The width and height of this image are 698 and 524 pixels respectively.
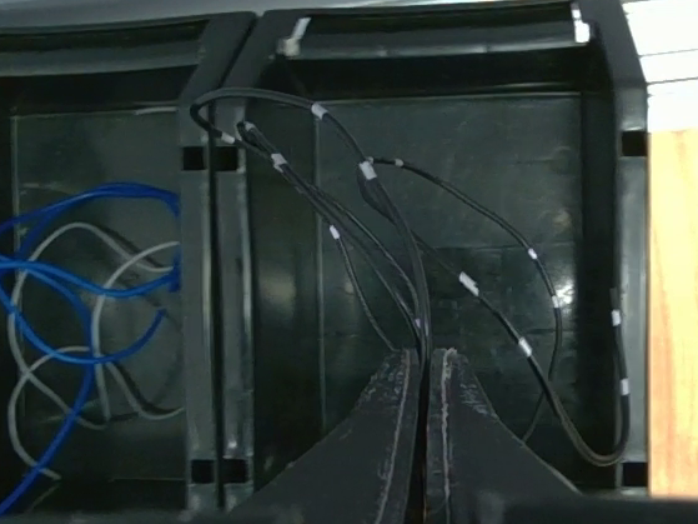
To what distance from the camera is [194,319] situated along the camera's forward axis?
231mm

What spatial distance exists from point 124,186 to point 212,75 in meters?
0.09

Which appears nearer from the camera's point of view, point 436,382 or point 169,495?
point 436,382

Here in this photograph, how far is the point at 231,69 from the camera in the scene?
0.805 feet

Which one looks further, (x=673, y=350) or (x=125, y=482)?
(x=125, y=482)

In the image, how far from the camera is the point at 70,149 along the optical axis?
32.2cm

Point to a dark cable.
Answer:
(516, 287)

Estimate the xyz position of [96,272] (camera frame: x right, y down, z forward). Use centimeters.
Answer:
(-9.7, 0.4, 32.2)

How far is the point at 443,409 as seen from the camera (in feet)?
0.36

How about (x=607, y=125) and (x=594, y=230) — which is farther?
(x=594, y=230)

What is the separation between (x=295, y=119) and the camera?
0.28 metres

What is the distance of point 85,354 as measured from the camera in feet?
1.06

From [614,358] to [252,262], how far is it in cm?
10.5

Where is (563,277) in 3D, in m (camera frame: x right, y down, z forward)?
(0.079, 0.005, 0.290)

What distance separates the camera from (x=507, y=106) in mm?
290

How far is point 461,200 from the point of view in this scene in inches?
11.60

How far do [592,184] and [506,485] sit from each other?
0.649 ft

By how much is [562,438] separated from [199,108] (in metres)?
0.17
